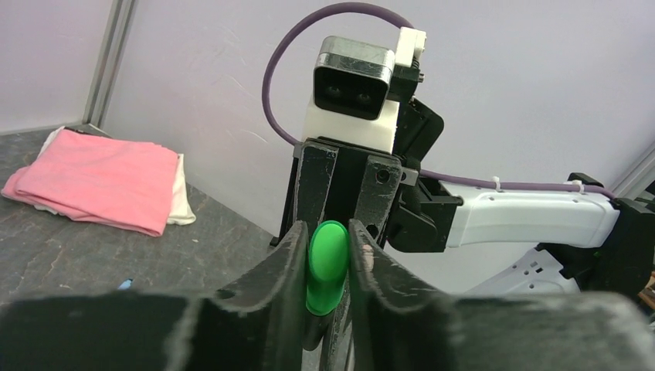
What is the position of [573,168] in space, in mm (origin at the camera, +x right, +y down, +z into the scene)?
(458, -34, 630)

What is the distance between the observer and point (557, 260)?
38.0 cm

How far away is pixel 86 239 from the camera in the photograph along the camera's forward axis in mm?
484

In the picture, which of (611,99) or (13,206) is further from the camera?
(611,99)

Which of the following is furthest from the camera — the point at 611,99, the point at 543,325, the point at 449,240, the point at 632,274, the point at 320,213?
the point at 611,99

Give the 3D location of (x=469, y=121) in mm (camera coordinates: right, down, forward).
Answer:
(260, -123, 634)

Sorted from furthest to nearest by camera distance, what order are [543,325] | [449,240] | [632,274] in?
[632,274], [449,240], [543,325]

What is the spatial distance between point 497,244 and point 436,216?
481 millimetres

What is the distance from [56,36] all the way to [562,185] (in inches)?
32.65

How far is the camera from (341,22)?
2.040 ft

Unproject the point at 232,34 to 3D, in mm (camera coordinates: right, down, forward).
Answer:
(-202, -305, 665)

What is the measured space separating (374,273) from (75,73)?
0.83 meters

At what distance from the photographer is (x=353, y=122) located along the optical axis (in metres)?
0.21

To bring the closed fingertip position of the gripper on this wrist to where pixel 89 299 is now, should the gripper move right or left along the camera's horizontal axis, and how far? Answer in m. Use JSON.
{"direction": "left", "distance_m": 0.023}

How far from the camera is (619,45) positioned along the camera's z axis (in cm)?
55.7

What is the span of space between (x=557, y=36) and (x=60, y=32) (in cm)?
87.8

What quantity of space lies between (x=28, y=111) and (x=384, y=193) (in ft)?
2.48

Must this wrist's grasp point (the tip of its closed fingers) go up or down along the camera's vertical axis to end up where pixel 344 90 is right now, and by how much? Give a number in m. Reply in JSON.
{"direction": "up", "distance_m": 0.074}

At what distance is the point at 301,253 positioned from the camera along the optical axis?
10.7 cm

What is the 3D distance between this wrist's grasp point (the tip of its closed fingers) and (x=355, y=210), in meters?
0.05

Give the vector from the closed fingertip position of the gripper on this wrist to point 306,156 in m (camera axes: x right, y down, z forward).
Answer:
(-0.014, -0.036, 0.047)

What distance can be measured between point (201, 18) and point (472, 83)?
0.55m

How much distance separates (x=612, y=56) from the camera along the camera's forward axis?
56.3 cm

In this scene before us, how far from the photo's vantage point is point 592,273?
362 mm

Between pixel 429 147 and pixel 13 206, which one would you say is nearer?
pixel 429 147

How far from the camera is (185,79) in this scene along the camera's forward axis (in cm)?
71.3

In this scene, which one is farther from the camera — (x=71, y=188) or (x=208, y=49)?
(x=208, y=49)
